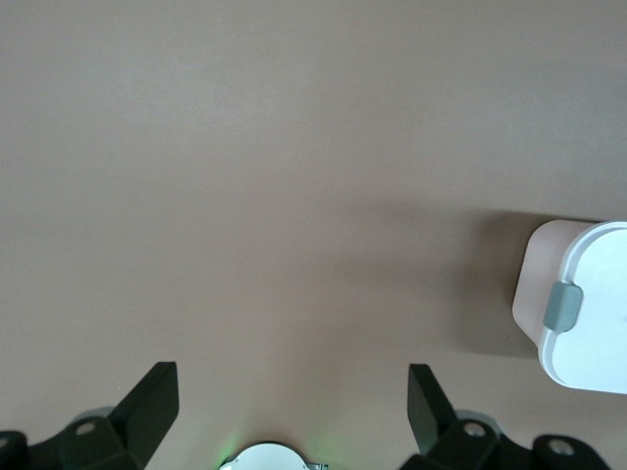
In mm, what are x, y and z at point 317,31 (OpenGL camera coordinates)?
(6, 294, -564)

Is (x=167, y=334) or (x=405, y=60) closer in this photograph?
(x=405, y=60)

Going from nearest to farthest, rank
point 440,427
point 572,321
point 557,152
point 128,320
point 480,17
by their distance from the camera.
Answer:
point 440,427 → point 572,321 → point 480,17 → point 557,152 → point 128,320

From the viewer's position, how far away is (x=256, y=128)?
0.59 m

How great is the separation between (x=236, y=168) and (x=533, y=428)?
71.4 cm

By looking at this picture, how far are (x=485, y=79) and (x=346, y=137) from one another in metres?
0.22

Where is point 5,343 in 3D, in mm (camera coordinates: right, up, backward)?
(-528, -186, -669)

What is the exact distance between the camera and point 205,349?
26.59 inches

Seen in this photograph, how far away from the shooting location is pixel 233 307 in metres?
0.66

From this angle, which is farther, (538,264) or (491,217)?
(491,217)

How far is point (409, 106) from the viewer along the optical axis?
1.930ft

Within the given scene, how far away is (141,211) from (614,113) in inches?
29.54

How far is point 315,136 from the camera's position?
0.60m

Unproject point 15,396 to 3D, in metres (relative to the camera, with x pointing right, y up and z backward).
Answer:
(-0.528, -0.288, -0.692)

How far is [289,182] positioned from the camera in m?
0.61

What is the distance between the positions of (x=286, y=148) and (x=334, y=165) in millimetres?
79

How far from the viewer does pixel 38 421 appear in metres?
0.70

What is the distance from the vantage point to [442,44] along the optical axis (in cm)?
56.9

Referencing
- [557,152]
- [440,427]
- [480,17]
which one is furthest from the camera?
[557,152]

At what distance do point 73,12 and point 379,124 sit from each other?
0.47 m

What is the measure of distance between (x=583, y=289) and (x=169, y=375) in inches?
20.98

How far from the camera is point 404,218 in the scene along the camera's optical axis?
62.7 cm

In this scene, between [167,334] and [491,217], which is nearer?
[491,217]
